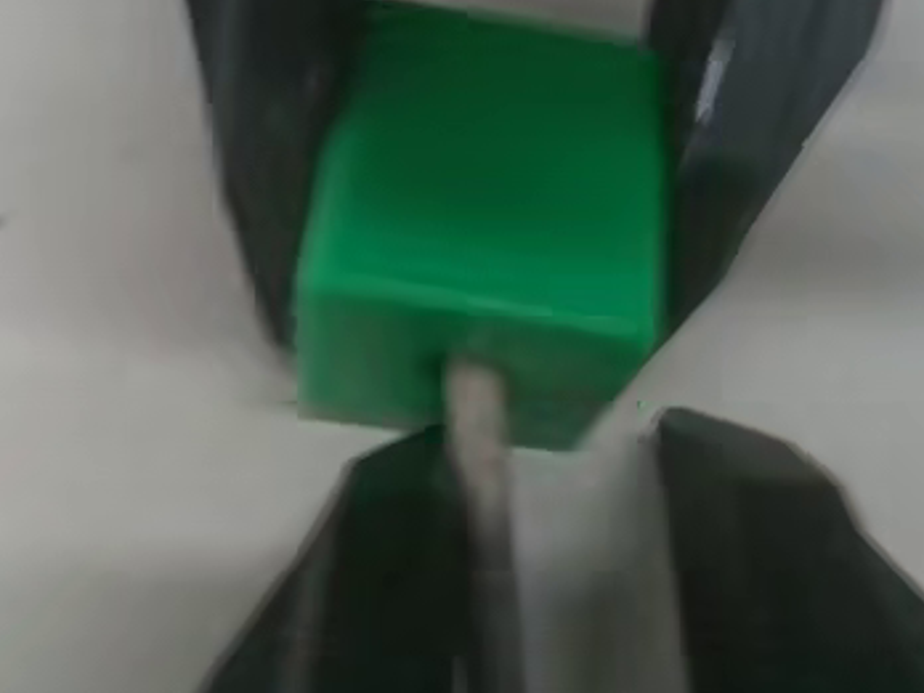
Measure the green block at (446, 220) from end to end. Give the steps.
Actual span ≈ 2.8 cm
Edges: (313, 203), (663, 250)
Span in the image = √((663 − 313)² + (250 − 203)²) = 353 px
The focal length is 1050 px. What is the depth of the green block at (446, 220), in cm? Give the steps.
Distance from the camera = focal length × actual span ÷ span in the image = 1050 × 2.8 ÷ 353 = 8.3 cm
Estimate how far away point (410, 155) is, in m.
0.085
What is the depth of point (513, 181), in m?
0.085
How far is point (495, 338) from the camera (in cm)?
8.5
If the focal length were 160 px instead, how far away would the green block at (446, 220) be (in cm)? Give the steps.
Distance from the camera = focal length × actual span ÷ span in the image = 160 × 2.8 ÷ 353 = 1.3 cm
